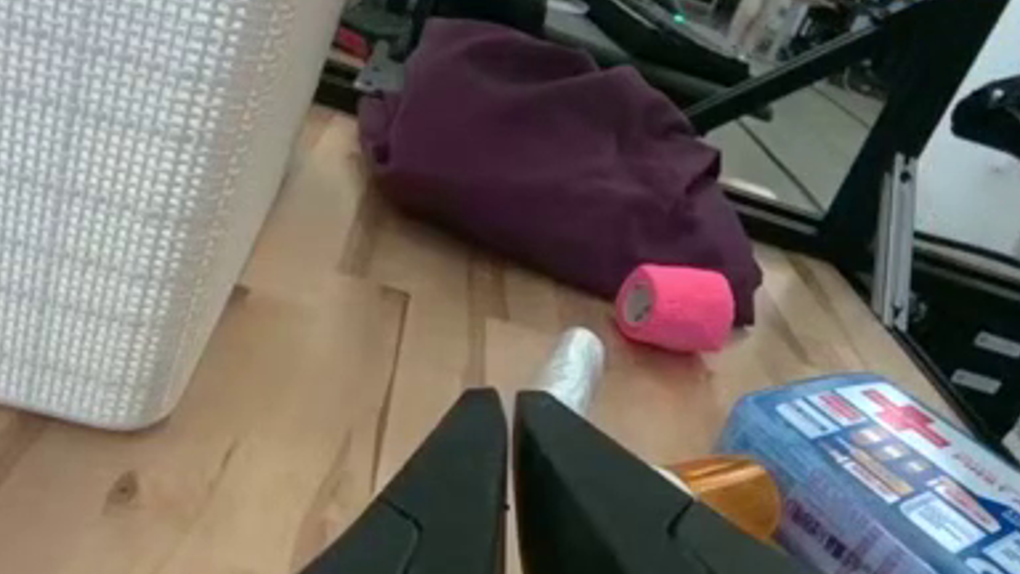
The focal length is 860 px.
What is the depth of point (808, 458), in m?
0.36
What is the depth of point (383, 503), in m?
0.07
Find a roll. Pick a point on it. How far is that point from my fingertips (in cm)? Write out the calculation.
Where the fingertips would meet: at (512, 428), depth: about 11.0 cm
Roll: at (676, 306), depth: about 48.4 cm
Ahead = object depth - fingertip depth = 48.4 - 11.0 = 37.4 cm
Right of the fingertips: about 12.7 cm
Down from the fingertips: about -0.3 cm
Straight-line distance = sqrt(ahead^2 + right^2 + down^2) = sqrt(37.4^2 + 12.7^2 + (-0.3)^2) = 39.5 cm
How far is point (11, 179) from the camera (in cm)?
24.9
